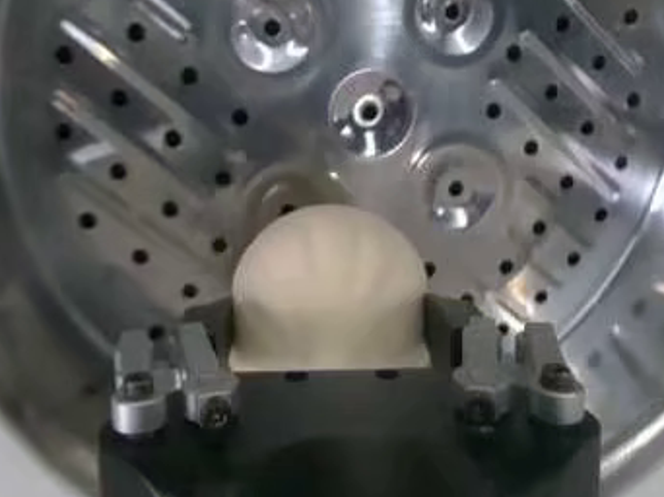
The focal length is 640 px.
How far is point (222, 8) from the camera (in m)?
0.238
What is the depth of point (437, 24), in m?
0.255
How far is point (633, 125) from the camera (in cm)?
27.9
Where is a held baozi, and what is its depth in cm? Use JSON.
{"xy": [329, 284], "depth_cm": 22.6}
